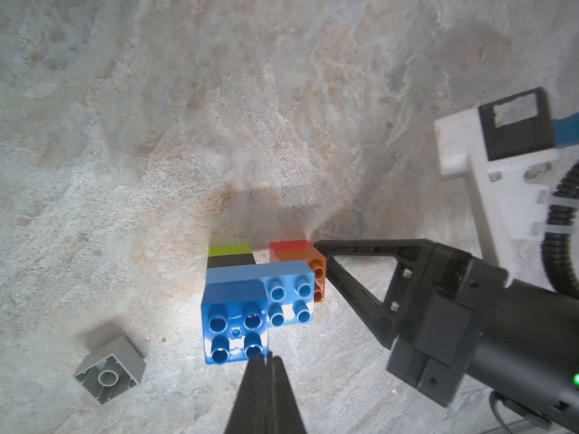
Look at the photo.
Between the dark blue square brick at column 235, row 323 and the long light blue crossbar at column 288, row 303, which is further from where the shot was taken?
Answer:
The long light blue crossbar is deeper.
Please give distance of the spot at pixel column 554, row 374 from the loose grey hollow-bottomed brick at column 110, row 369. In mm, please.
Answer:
approx 243mm
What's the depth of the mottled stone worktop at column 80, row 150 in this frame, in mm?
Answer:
Around 141mm.
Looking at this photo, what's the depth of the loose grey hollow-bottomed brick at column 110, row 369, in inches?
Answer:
About 6.1in from the camera.
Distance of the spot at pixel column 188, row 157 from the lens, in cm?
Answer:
About 16.0cm from the camera.
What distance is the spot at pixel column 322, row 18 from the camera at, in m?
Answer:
About 0.168m from the camera.
